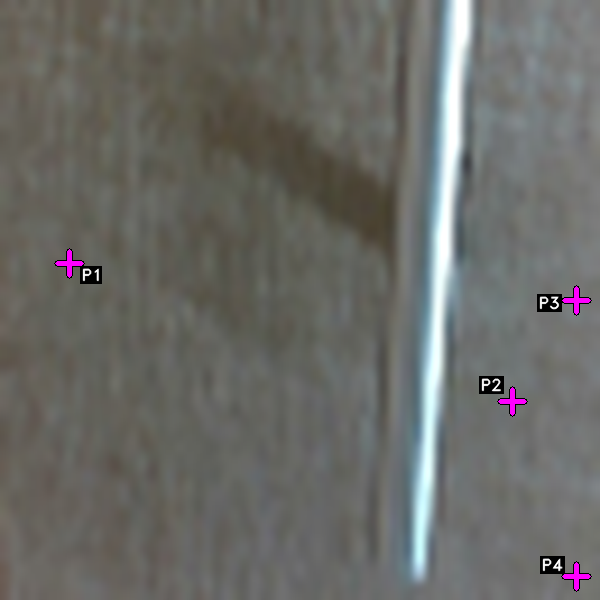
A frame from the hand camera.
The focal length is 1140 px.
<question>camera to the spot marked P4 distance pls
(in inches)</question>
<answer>10.5</answer>
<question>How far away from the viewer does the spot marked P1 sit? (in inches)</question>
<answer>10.0</answer>
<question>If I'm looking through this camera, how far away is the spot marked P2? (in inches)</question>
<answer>9.8</answer>
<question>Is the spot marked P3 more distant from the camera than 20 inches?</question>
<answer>nope</answer>
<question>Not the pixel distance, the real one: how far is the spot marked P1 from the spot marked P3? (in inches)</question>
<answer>4.4</answer>
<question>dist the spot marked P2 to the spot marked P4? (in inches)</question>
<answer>1.5</answer>
